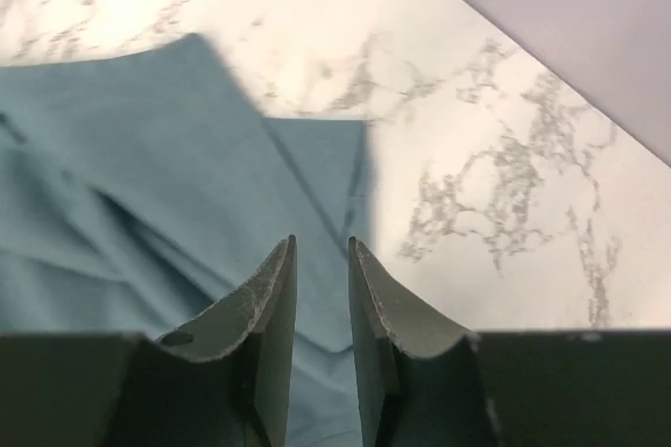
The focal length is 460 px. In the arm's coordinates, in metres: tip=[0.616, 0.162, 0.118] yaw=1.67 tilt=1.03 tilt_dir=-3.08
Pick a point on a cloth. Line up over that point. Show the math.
Cloth: pixel (126, 187)
Where the gripper would land: (312, 257)
Gap right in the picture ≈ -0.100 m
Gap up in the picture ≈ 0.037 m
Picture right, in the arm's axes = (cos(yaw), sin(yaw)) = (cos(1.67), sin(1.67)) = (-0.099, 0.995)
Picture up, in the arm's axes = (-sin(yaw), cos(yaw)) = (-0.995, -0.099)
Move = gap right · picture right + gap up · picture up = -0.100 · (-0.099, 0.995) + 0.037 · (-0.995, -0.099) = (-0.027, -0.103) m
Goal = tip + move = (0.616, 0.162) + (-0.027, -0.103) = (0.589, 0.059) m
Distance to move = √((-0.027)² + (-0.103)²) = 0.106 m
Already lined up (within 0.02 m)? 0.106 ≥ 0.02, so no
